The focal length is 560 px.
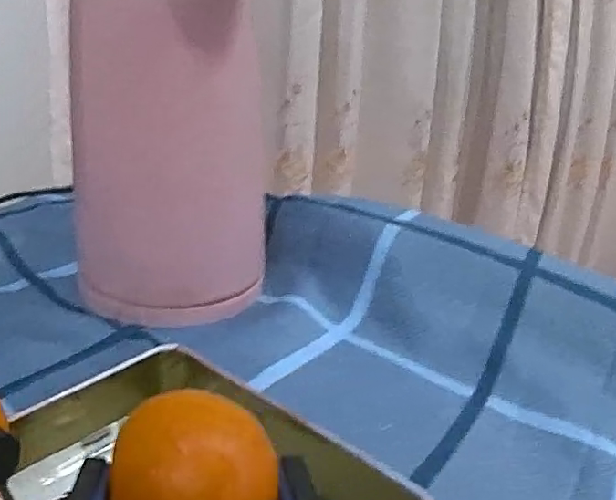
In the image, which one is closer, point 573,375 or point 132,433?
point 132,433

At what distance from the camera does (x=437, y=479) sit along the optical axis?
256mm

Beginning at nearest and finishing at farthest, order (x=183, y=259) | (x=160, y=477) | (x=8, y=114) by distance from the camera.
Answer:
1. (x=160, y=477)
2. (x=183, y=259)
3. (x=8, y=114)

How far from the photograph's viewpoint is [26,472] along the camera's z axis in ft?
0.674

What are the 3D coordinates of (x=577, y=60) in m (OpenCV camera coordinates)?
(0.786, -0.553, 1.405)

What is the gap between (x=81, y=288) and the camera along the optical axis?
14.86 inches

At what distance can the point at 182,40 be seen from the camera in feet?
0.974

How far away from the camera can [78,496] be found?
9.1 cm

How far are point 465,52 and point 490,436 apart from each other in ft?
3.733

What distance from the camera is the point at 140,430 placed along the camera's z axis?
103 millimetres

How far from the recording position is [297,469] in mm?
108

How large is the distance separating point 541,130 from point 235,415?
1.501 metres

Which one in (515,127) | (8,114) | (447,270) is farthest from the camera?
(515,127)

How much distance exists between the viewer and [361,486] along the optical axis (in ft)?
0.666

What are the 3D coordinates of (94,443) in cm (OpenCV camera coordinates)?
(-9.8, 9.0, 23.5)

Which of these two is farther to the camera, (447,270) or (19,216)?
(19,216)

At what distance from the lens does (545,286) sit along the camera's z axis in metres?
0.362

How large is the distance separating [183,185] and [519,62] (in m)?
1.189

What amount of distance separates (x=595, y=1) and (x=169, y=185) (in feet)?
5.259

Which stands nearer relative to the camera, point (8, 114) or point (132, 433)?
point (132, 433)

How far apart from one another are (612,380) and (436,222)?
7.07 inches

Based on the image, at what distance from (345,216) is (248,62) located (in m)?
0.147

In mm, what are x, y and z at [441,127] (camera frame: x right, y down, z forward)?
(326, -296, 1299)
